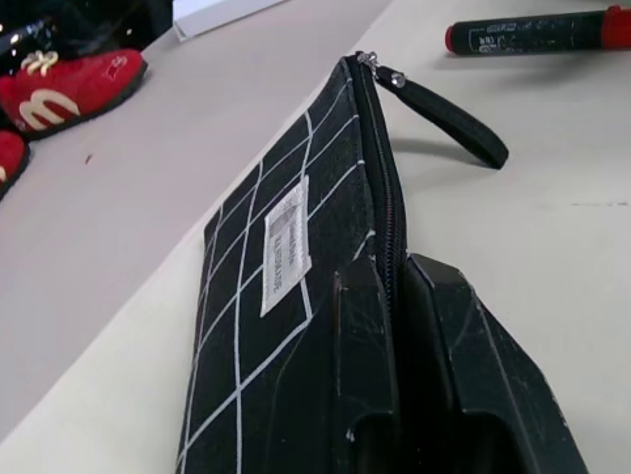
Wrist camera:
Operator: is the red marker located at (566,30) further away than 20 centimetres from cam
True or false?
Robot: True.
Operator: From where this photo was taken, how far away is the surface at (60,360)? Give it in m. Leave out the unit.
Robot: 0.283
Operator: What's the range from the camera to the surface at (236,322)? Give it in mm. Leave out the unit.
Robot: 174
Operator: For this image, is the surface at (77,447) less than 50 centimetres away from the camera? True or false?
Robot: True.
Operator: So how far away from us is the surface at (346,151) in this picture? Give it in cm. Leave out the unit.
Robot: 17.1
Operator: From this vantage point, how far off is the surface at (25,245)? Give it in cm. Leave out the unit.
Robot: 41.9
